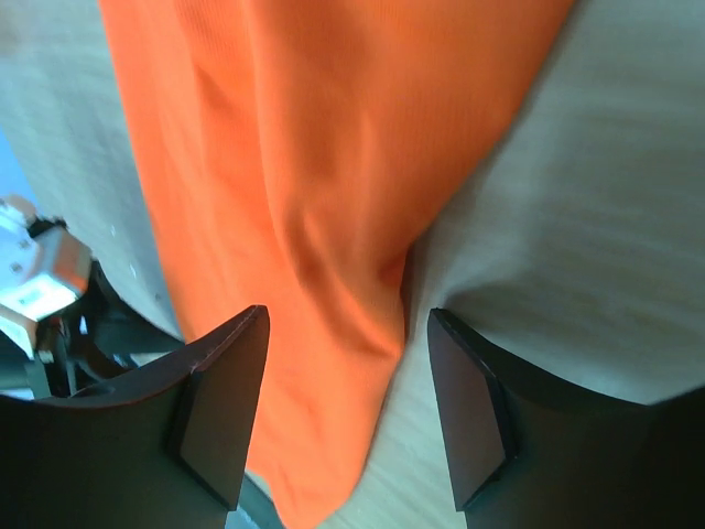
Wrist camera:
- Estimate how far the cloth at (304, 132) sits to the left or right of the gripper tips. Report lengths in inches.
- 0.5 inches to the left
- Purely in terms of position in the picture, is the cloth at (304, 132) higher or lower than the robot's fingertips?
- higher
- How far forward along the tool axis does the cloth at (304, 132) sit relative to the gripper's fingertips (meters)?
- approximately 0.034 meters
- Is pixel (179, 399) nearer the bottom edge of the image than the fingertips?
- yes
